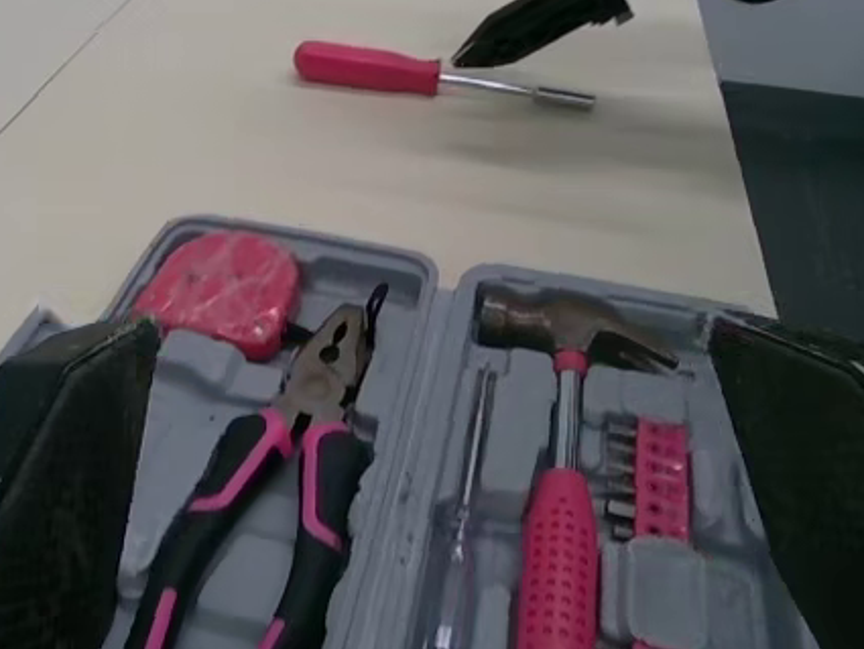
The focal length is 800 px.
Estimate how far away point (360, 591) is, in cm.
22.4
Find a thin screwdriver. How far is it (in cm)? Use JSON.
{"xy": [330, 64], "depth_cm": 45.0}
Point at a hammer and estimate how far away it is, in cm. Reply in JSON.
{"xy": [574, 328], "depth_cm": 29.8}
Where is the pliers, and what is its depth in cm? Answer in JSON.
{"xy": [307, 411], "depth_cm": 27.0}
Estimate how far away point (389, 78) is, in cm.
44.8
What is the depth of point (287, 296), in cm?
30.9
